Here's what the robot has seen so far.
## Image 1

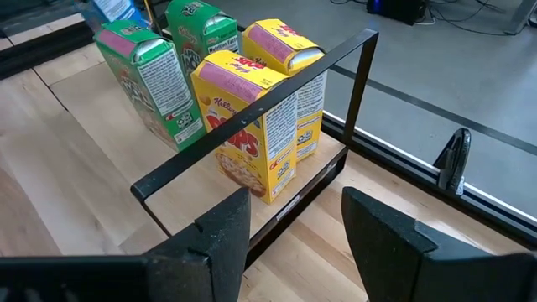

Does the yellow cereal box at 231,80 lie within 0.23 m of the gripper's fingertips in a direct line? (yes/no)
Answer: Yes
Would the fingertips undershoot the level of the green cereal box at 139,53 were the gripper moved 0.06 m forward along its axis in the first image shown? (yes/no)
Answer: Yes
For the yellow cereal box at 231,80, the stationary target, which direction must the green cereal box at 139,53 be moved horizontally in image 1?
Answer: right
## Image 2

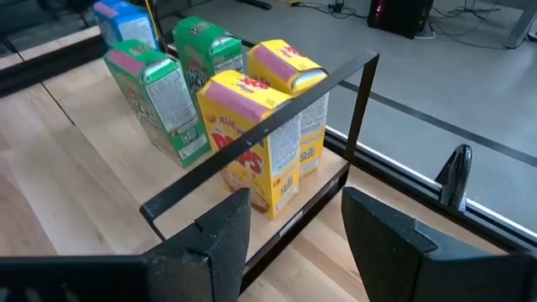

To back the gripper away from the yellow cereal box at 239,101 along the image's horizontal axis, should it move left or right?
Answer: right
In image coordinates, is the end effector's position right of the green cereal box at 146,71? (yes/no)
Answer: Yes
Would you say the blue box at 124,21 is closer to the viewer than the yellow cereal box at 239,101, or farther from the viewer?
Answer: farther
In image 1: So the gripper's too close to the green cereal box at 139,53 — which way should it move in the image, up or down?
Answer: down
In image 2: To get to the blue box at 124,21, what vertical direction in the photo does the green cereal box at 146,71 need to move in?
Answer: up
